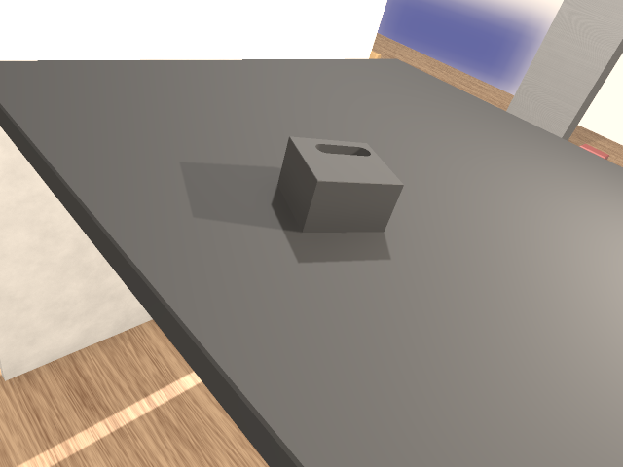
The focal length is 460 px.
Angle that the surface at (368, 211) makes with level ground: 90°
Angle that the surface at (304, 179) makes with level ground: 90°
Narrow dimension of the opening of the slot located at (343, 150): 0.020 m
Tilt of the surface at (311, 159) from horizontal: 1°
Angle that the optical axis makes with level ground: 34°
